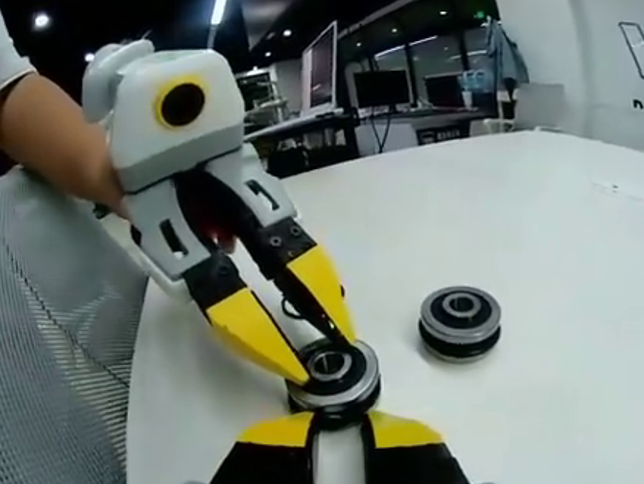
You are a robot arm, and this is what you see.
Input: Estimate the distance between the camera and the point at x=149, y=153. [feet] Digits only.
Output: 0.4
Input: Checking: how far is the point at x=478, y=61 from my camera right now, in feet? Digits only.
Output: 9.4
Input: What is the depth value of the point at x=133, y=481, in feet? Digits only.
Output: 0.3
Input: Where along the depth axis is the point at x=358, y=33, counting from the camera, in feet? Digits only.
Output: 13.6
